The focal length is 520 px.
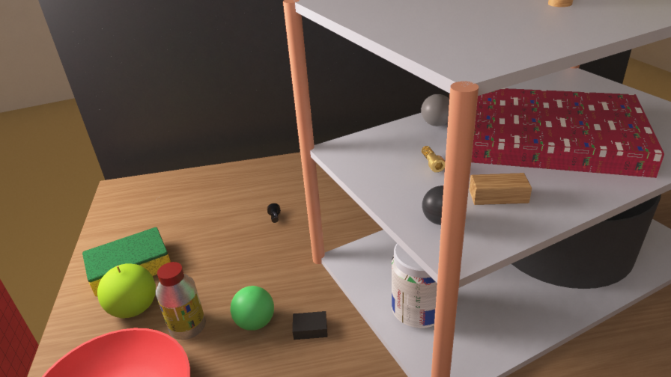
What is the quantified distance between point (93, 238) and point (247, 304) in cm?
37.1

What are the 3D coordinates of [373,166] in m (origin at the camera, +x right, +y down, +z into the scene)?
(0.046, -0.027, 0.626)

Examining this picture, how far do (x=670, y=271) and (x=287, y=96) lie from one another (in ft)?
2.374

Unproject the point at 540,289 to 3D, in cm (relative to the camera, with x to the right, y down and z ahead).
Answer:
(27.5, 13.6, 69.3)

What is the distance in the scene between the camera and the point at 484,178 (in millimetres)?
551

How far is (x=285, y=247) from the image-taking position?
815mm

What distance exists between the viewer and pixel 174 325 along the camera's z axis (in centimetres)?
65.8

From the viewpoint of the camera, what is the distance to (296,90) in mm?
623

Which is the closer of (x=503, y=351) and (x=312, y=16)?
(x=312, y=16)

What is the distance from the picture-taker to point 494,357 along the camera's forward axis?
0.609 metres

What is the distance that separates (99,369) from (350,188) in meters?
0.379

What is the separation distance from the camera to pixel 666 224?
2.641ft

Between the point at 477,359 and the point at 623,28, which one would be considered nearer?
the point at 623,28

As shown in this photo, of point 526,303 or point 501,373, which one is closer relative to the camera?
point 501,373

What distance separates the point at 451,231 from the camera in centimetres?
40.9

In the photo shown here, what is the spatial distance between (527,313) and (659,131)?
0.934 ft

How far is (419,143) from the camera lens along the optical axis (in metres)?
0.665
